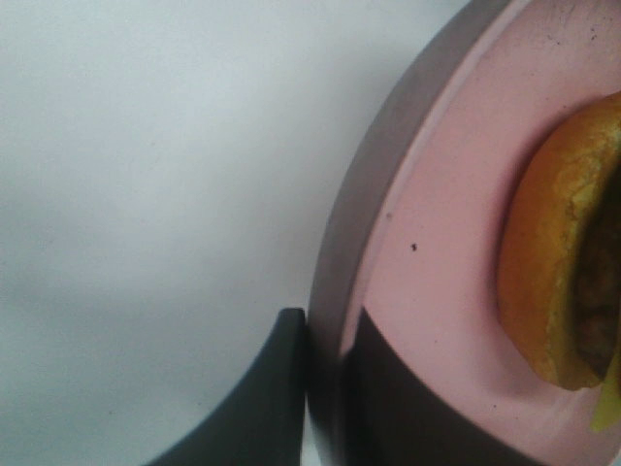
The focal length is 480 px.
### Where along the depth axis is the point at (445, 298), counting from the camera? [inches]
Somewhere near 5.5 in.

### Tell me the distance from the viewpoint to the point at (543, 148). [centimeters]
Depth: 14.2 cm.

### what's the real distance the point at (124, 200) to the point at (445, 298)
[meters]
Best guess: 0.111 m.

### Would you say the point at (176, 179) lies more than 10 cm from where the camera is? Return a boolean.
True

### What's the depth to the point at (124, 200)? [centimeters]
About 16.8 cm.

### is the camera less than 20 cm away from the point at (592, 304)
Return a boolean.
True

